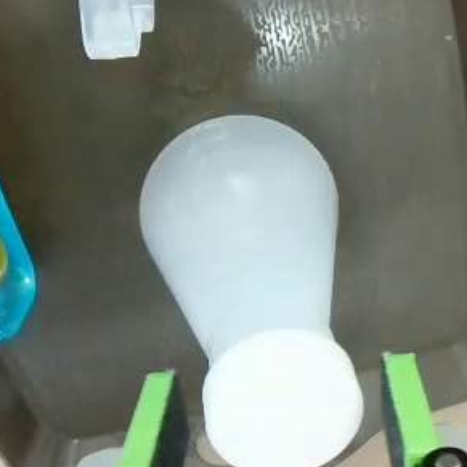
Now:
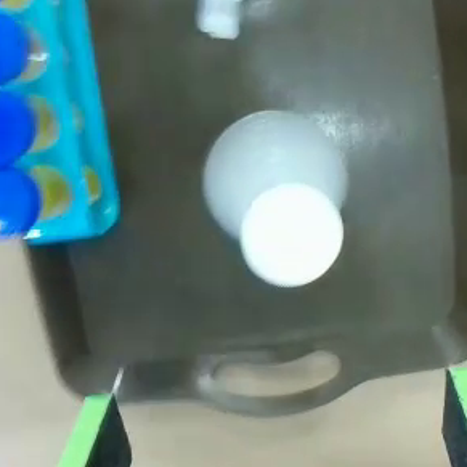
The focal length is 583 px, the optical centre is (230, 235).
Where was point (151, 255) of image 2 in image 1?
[95, 319]
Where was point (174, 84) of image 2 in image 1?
[79, 97]
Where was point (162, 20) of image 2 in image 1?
[48, 9]
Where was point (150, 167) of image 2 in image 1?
[69, 213]
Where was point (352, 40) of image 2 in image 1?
out of view
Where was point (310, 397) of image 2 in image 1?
hidden
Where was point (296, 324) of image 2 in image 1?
hidden
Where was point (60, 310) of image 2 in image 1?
out of view
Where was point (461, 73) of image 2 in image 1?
out of view
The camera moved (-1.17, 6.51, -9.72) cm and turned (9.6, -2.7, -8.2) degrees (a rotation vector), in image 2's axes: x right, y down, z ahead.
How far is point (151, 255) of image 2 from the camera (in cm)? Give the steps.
In image 1: (95, 319)
Lens distortion: small
Without the rotation = (95, 319) rotated by (-9.6, 2.7, 8.2) degrees = (101, 401)
Parallax in y = 401 - 255 = 146 px
Pixels from centre = 401 - 235 = 166 px
Depth = (focal length × move down - pixels from centre × move ahead) / parallax = (583 × 6.51 - 166 × (-9.72)) / 146 = (3795.33 - (-1613.52)) / 146 = 5408.85 / 146 = 37.0 cm
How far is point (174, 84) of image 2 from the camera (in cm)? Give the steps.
In image 1: (79, 97)
Lens distortion: too large to triangulate
Depth ≈ 34.0 cm
